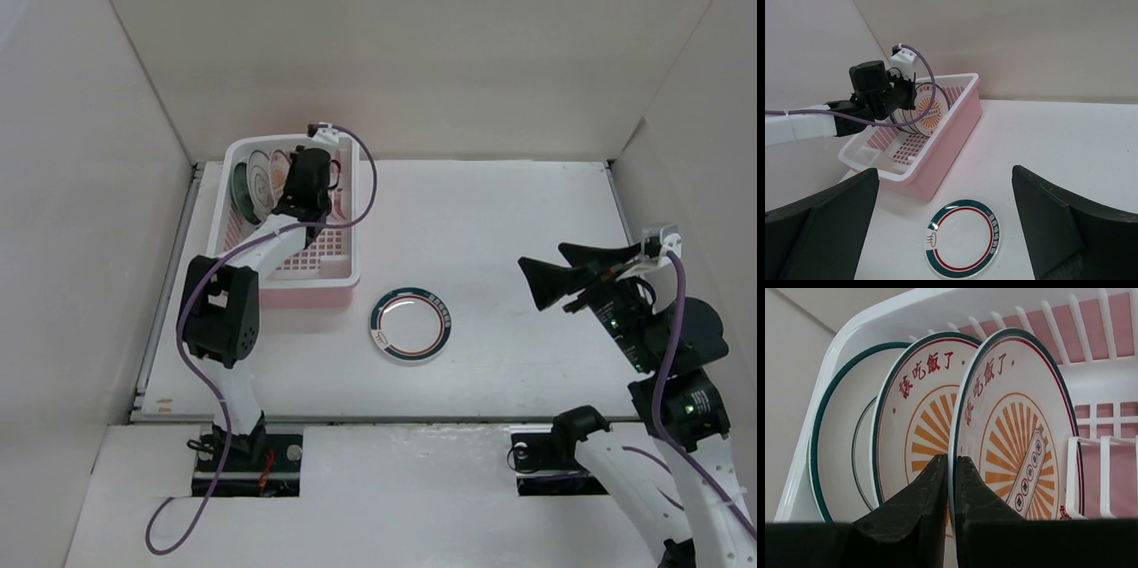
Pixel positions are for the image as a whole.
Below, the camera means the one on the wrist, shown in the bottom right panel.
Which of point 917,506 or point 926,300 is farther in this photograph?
point 926,300

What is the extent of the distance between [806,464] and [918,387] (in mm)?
116

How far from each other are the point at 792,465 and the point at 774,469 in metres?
0.21

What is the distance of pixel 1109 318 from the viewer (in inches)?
9.56

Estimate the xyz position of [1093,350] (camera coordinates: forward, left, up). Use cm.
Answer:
(28.0, -12.1, 6.6)

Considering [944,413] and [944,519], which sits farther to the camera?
[944,413]

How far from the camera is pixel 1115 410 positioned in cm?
29.1

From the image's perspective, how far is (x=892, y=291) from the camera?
1.319 feet

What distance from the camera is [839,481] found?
0.729ft

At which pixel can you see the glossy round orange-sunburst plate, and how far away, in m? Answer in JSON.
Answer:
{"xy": [1022, 430], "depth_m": 0.214}

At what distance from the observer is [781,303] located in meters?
0.46

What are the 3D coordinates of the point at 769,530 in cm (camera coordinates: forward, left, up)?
(3.5, 1.8, -1.0)

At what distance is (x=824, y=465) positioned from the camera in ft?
0.71

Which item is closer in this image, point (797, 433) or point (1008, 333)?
point (1008, 333)

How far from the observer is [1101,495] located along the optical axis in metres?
0.27

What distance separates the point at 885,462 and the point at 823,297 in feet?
1.11

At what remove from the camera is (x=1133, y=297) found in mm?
222

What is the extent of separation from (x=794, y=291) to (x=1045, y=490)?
0.40 metres
